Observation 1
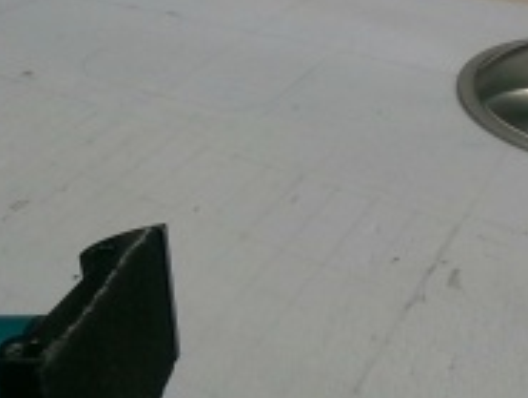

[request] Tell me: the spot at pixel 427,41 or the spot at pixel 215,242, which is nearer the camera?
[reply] spot at pixel 215,242
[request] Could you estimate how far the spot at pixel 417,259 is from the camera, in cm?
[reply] 24.4
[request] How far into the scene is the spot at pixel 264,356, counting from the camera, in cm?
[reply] 21.4
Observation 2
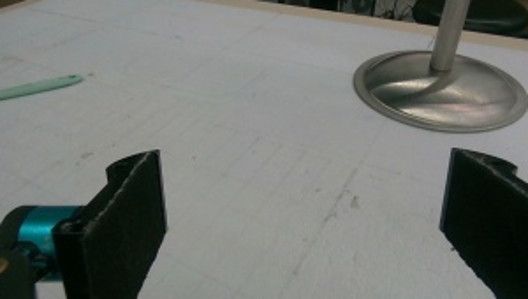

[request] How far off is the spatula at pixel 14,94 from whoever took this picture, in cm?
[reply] 36.7
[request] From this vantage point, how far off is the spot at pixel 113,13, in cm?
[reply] 55.8
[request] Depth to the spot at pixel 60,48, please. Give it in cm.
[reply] 46.1
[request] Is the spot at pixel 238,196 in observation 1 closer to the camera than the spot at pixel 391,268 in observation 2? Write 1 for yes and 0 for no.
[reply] 0
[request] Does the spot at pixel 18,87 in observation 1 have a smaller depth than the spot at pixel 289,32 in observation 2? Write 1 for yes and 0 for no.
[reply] 1
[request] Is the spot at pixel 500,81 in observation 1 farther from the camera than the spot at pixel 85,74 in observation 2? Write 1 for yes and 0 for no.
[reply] 0
